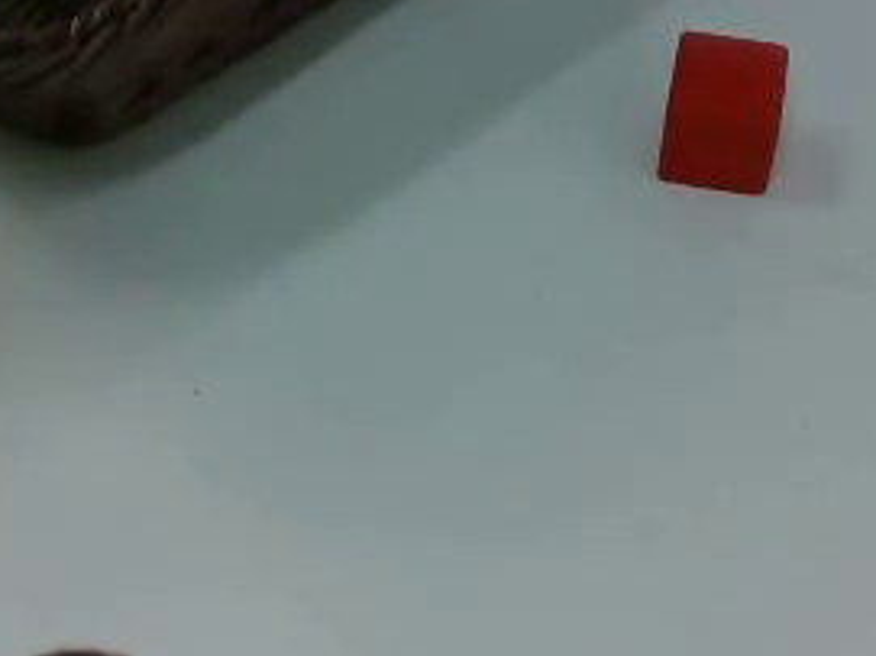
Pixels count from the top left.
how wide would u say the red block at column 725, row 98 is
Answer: Close to 2.8 cm.
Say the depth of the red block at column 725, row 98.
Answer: The depth is 50.2 cm.
